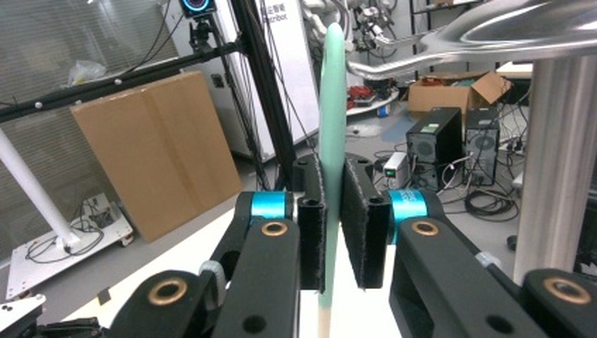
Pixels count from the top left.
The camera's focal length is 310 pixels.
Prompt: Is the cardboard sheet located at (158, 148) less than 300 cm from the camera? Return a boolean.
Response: true

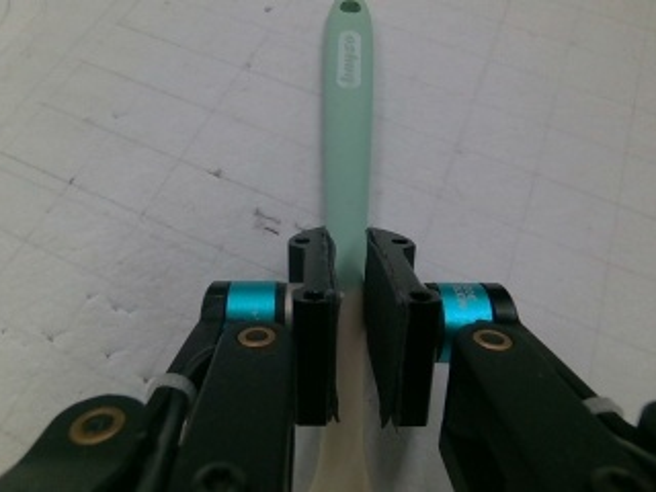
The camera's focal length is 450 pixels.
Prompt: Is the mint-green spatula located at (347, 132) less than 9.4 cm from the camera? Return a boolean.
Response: false

